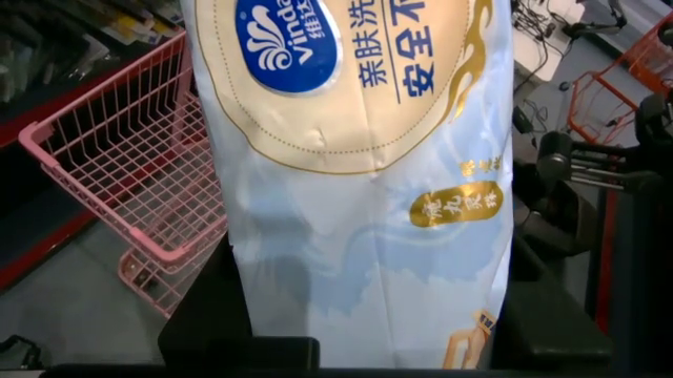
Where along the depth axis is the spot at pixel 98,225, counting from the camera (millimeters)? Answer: 1147
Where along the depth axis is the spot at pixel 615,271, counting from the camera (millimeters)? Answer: 1702
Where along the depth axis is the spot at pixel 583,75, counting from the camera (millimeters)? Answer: 2645
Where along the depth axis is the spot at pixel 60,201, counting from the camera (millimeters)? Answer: 1058
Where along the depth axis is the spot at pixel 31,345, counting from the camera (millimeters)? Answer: 843
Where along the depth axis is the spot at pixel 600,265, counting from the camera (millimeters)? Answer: 1740
